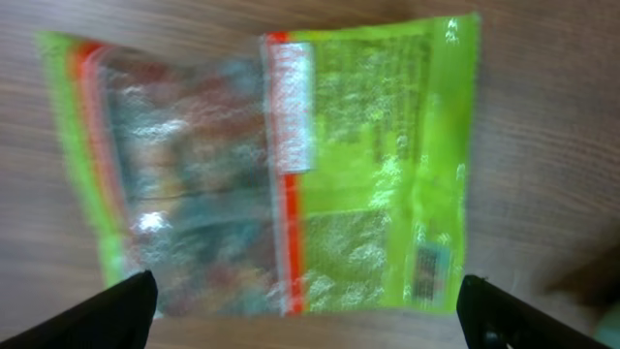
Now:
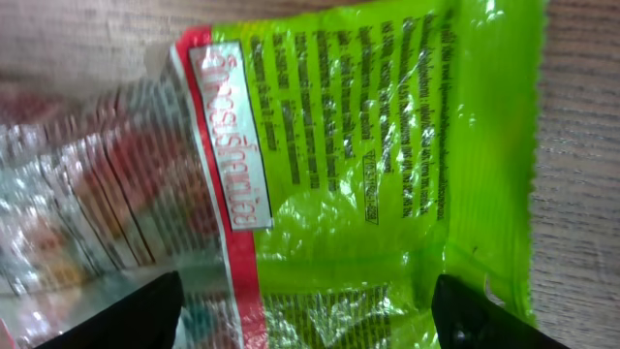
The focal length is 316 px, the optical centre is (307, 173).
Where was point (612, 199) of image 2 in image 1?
[491, 194]
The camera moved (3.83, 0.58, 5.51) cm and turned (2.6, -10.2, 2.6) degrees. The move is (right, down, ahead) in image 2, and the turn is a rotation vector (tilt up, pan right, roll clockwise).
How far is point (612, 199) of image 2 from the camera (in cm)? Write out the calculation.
In image 1: (491, 194)
Lens distortion: small
Corrected for the turn = (491, 194) rotated by (-2.6, 10.2, -2.6) degrees = (578, 201)
Shift in x = 578 - 612 = -34 px
Pixels from centre = 578 - 307 = 271 px
Depth = (focal length * move right - pixels from centre * move ahead) / shift = (316 * 3.83 - 271 * 5.51) / (-34) = (1210.28 - 1493.21) / (-34) = -282.93 / (-34) = 8.3 cm
